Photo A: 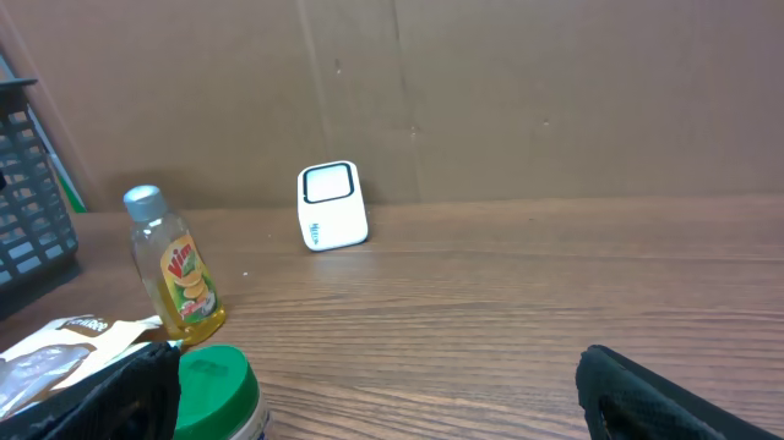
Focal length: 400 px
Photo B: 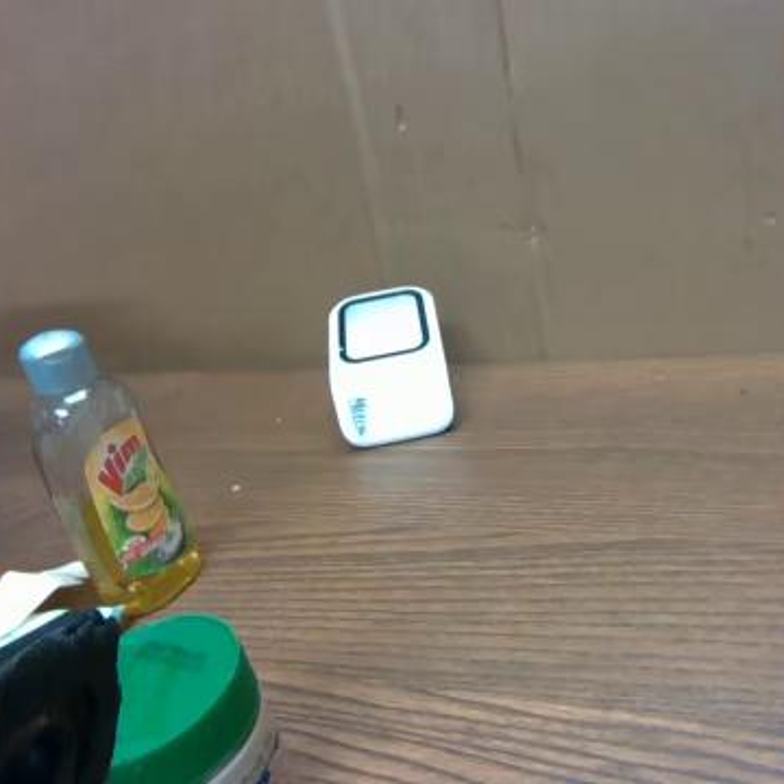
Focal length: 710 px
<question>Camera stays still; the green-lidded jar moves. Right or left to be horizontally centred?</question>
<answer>Right</answer>
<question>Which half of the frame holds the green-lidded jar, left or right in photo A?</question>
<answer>Left</answer>
